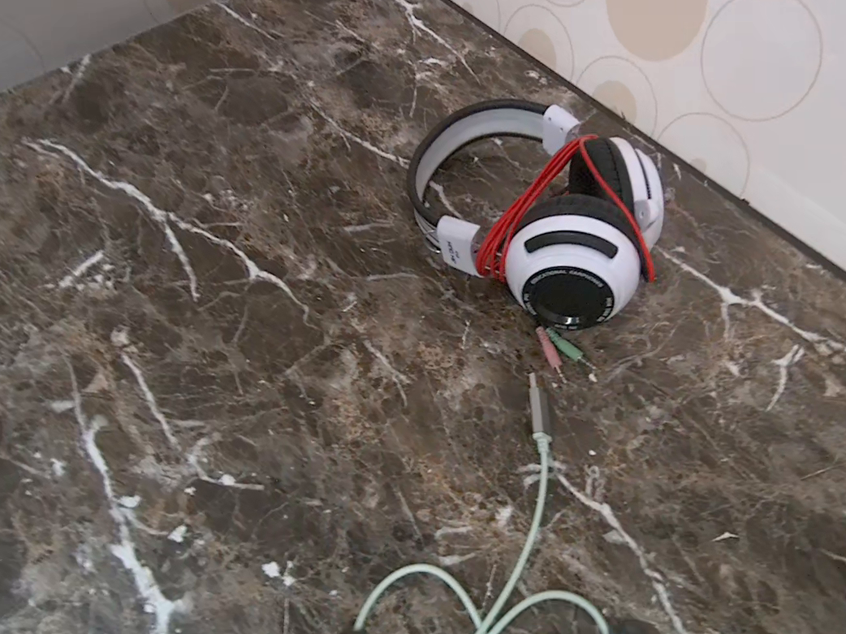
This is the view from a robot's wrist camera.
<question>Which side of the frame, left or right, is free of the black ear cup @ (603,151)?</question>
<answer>left</answer>
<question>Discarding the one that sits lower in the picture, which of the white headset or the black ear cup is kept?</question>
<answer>the black ear cup</answer>
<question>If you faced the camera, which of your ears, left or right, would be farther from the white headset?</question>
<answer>right</answer>
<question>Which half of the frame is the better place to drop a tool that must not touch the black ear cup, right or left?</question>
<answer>left</answer>
